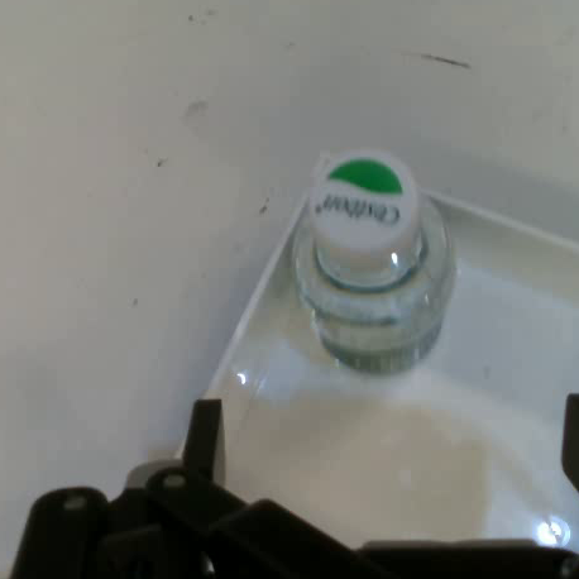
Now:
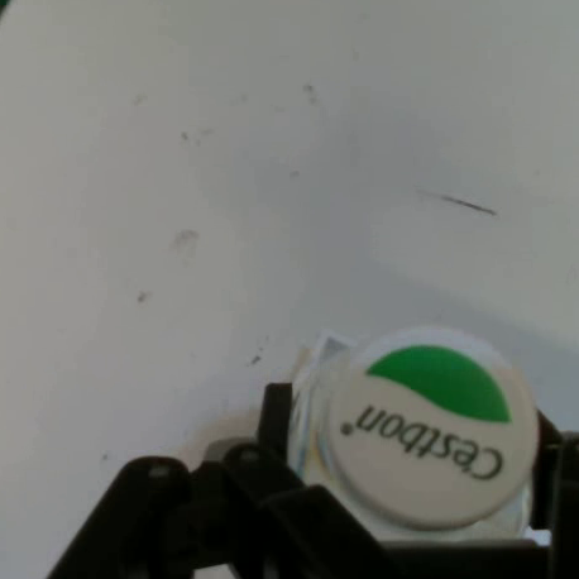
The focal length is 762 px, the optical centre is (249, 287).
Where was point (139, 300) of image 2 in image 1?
[158, 165]
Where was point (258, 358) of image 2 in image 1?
[265, 208]
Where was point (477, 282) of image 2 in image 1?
[454, 128]
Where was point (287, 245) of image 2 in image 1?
[286, 109]
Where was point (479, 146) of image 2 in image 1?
[454, 8]
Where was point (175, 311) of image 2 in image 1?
[190, 173]
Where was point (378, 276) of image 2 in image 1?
[368, 129]
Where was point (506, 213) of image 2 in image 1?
[479, 66]
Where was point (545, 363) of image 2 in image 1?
[514, 192]
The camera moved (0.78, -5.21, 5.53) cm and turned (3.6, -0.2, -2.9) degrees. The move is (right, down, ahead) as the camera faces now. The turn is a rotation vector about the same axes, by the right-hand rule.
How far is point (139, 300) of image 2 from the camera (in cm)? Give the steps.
Same point in image 1: (158, 165)
Lens distortion: small
Without the rotation = (158, 165) rotated by (-3.6, 0.2, 2.9) degrees = (166, 209)
Parallax in y = 209 - 300 = -91 px
Pixels from centre = 209 - 287 = -78 px
Depth = (focal length · move down - pixels from centre · move ahead) / parallax = (762 · (-5.21) - (-78) · 5.53) / (-91) = (-3970.02 - (-431.34)) / (-91) = -3538.68 / (-91) = 38.9 cm
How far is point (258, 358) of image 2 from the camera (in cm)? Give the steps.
Same point in image 1: (265, 208)
Lens distortion: small
Without the rotation = (265, 208) rotated by (-3.6, 0.2, 2.9) degrees = (270, 257)
Parallax in y = 257 - 358 = -101 px
Pixels from centre = 257 - 287 = -30 px
Depth = (focal length · move down - pixels from centre · move ahead) / parallax = (762 · (-5.21) - (-30) · 5.53) / (-101) = (-3970.02 - (-165.9)) / (-101) = -3804.12 / (-101) = 37.7 cm
